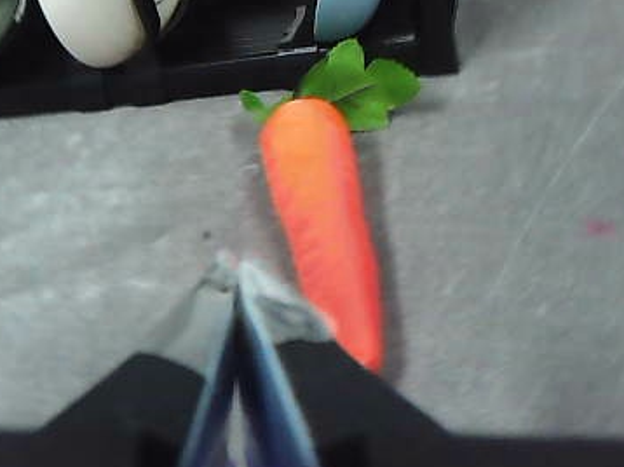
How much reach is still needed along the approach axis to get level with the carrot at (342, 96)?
Still 0.237 m.
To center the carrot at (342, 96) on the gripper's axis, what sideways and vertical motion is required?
It's 0.050 m right and 0.048 m down.
